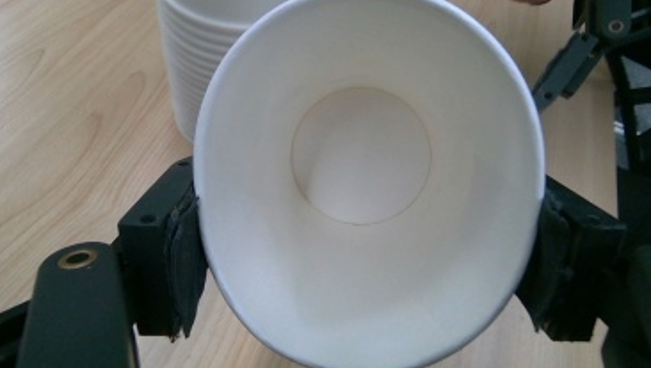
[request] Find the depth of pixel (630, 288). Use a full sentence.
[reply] Relative to the camera, pixel (630, 288) sits at a depth of 69 mm.
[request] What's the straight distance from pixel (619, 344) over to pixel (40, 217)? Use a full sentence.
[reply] A string stretched from pixel (619, 344) to pixel (40, 217) would measure 241 mm.
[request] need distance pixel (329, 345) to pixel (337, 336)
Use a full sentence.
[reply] The distance from pixel (329, 345) to pixel (337, 336) is 3 mm.
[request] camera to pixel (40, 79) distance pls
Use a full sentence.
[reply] Looking through the camera, pixel (40, 79) is about 236 mm away.
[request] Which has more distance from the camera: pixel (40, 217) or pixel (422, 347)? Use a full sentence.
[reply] Of pixel (422, 347) and pixel (40, 217), the camera is farther from pixel (40, 217).
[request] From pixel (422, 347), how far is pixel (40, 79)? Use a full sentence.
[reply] The segment joining pixel (422, 347) and pixel (40, 79) has a length of 274 mm.
